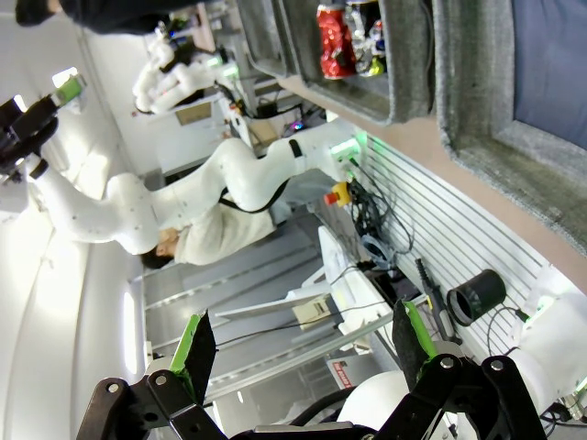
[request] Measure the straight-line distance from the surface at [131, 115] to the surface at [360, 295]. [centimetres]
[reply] 452.3
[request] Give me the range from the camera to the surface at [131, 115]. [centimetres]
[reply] 432.1
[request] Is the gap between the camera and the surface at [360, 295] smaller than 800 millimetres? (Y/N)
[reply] N.
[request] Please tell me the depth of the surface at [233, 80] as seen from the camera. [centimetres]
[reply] 212.9
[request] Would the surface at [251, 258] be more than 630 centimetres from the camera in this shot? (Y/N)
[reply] N.
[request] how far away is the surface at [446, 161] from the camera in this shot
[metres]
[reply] 0.414
